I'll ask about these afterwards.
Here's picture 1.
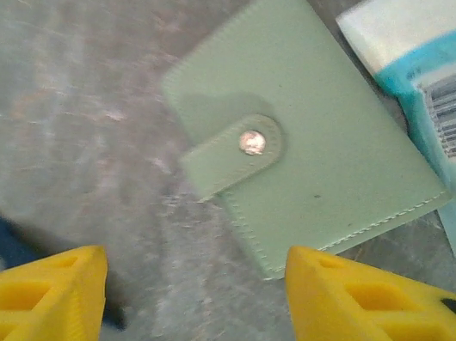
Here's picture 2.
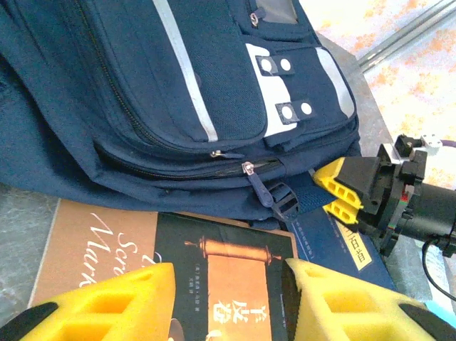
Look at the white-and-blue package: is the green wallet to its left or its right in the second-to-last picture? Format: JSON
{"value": "left"}
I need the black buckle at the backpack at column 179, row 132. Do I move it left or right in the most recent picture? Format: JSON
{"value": "left"}
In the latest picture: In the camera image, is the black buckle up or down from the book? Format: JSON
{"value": "up"}
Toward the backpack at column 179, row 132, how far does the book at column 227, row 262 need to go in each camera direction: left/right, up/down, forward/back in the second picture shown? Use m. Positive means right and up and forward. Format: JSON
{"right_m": -0.03, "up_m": 0.10, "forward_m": -0.05}
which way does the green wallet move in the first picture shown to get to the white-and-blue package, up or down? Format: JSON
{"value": "up"}
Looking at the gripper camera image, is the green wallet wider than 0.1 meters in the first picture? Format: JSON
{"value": false}
